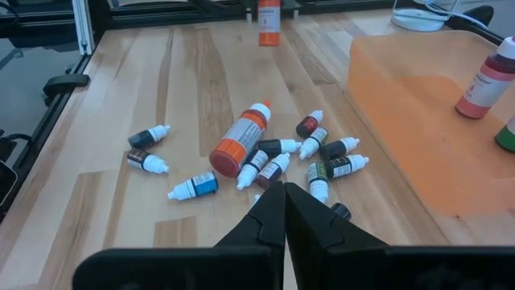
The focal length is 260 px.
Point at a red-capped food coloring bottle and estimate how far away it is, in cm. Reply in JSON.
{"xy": [228, 156], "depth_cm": 26.0}
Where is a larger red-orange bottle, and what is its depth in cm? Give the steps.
Pixel: (270, 11)
Edge pixels: (258, 22), (279, 22)
Span in pixels = 279 - 258 = 21 px
Real span ≈ 3.3 cm
Depth = focal length × real span / span in pixels = 260 × 3.3 / 21 = 40.9 cm
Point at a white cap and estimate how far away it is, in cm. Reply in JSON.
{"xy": [319, 186], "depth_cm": 24.9}
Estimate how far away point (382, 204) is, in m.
0.255
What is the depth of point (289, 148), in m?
0.291
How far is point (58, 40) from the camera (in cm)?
52.8
